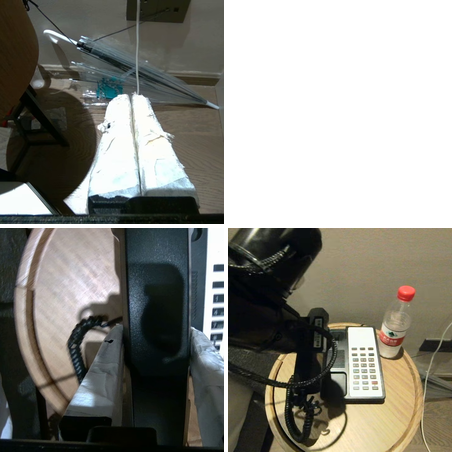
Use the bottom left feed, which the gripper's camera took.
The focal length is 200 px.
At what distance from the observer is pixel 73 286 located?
0.877ft

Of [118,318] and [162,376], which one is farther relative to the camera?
[118,318]

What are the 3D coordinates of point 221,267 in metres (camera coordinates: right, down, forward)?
(0.115, -0.076, 0.201)

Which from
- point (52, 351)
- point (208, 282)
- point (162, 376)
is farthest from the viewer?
point (52, 351)

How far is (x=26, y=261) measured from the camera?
25.7 cm

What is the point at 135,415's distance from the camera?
5.34 inches

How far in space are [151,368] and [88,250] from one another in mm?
190

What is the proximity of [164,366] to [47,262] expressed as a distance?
209mm

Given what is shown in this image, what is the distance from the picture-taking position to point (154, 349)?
0.403 feet

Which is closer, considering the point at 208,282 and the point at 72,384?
the point at 208,282

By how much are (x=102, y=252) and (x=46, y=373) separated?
0.572 ft

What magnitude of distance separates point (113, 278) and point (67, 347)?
10.9 centimetres

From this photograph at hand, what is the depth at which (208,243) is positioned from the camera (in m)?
0.195

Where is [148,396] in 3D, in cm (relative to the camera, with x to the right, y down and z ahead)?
(2.4, 3.7, 13.1)

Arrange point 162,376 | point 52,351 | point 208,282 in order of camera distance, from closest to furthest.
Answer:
point 162,376
point 208,282
point 52,351

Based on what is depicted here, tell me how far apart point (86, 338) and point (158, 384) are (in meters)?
0.164

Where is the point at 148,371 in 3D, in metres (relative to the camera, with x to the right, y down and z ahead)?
(0.023, 0.020, 0.127)

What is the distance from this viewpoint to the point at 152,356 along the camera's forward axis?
124 millimetres

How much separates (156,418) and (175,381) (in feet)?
0.098

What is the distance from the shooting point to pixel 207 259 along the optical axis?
0.654ft

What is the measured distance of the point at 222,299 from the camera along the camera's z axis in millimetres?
213

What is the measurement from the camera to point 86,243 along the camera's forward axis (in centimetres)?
25.4

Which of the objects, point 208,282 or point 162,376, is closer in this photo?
point 162,376
